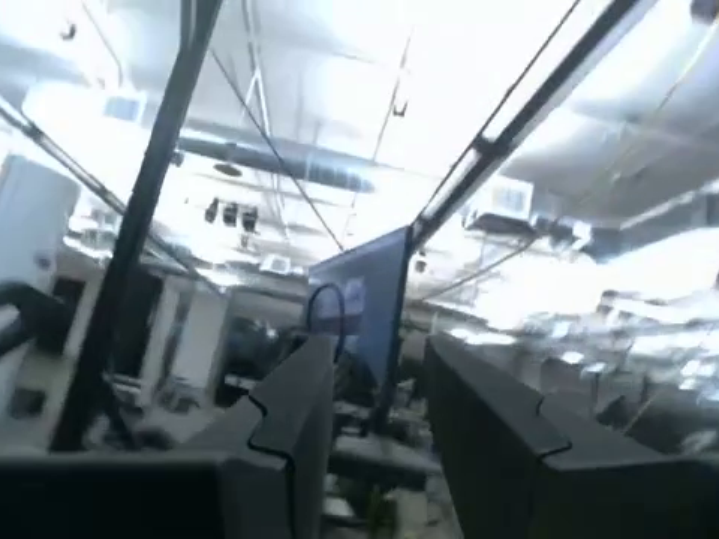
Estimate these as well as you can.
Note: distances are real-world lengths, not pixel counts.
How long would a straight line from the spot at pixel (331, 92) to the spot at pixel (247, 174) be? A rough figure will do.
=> about 4 feet
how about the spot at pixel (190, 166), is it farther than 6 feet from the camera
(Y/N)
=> Y
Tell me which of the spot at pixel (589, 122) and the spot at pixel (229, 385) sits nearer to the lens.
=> the spot at pixel (229, 385)
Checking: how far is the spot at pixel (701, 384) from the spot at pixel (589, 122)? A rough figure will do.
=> about 9 feet
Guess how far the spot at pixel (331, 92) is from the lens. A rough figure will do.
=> about 10 feet
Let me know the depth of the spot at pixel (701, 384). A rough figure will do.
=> about 14 feet
